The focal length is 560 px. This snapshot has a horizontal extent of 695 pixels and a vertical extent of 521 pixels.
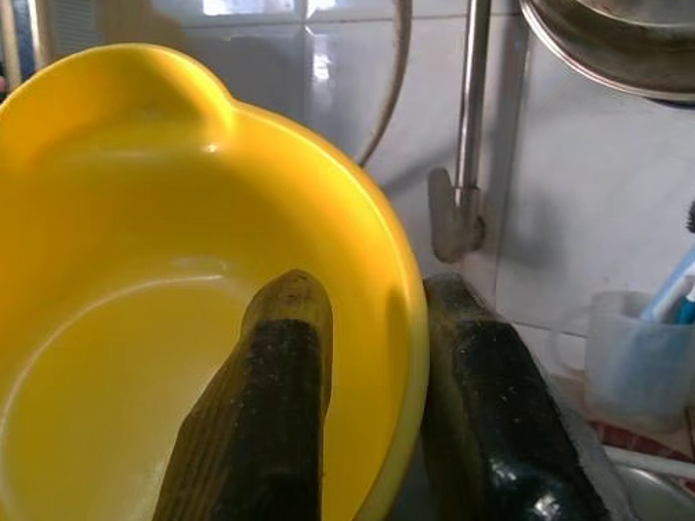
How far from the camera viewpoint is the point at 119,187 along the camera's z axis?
147 millimetres

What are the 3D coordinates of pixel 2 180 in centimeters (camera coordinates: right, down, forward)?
(-8.4, -1.9, 13.1)

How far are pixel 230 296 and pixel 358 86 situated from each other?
1.195 feet

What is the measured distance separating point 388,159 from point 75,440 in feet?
1.244

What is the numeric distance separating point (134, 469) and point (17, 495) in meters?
0.029

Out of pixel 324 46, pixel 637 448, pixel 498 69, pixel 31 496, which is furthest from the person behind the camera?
pixel 324 46

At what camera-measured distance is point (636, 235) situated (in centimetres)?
41.4

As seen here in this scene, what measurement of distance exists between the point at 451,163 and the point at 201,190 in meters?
0.338

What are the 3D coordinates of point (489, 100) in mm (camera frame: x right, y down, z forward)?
(109, -124, 437)

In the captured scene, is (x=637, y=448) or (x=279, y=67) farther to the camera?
(x=279, y=67)

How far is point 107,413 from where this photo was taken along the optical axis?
5.63 inches

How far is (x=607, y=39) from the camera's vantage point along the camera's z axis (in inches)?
13.87

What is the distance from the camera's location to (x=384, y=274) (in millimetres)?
100

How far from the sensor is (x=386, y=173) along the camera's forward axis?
0.483 meters

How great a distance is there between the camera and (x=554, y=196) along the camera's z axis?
43.2cm

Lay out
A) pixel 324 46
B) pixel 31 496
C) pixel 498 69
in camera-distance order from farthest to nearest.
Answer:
pixel 324 46 > pixel 498 69 > pixel 31 496

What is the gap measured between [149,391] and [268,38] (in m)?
0.435

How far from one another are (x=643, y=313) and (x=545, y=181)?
4.78 inches

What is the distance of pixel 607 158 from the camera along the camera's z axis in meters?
0.412

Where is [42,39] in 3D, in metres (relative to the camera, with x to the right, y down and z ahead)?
(-0.217, -0.157, 0.385)

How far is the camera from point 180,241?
0.511 ft

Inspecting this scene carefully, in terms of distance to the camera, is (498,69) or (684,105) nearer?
(684,105)

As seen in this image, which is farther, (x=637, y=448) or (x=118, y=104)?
(x=637, y=448)
